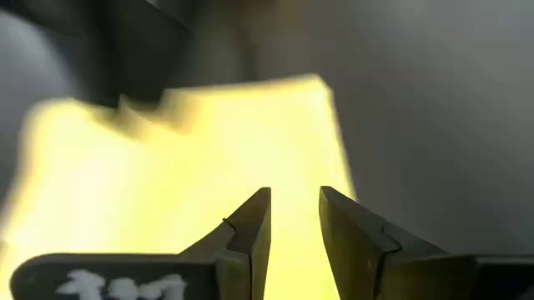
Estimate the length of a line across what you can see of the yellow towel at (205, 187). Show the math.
Physical size ≈ 23.5 cm
Opposite edges: (12, 187), (351, 187)
Apparent size = 351 − 12 = 339 px
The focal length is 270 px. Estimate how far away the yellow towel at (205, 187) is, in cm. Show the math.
Distance = focal length × physical size / apparent size = 270 × 23.5 / 339 = 18.7 cm
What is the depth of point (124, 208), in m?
0.171
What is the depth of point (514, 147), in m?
0.180
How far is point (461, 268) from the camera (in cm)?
3.7
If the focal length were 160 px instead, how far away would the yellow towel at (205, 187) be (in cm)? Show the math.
Distance = focal length × physical size / apparent size = 160 × 23.5 / 339 = 11.1 cm
